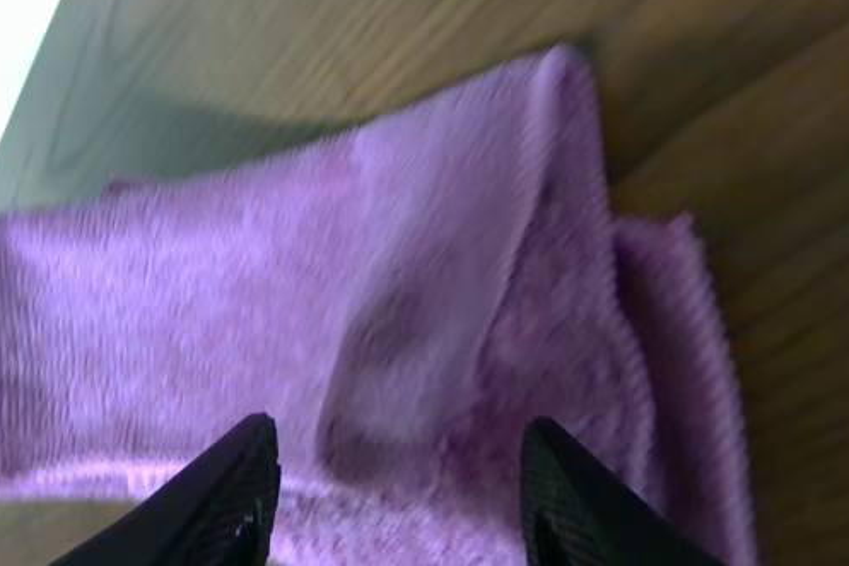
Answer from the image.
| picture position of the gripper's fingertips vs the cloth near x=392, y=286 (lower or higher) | lower |
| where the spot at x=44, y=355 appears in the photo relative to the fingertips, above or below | above |
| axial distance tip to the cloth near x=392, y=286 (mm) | 48 |
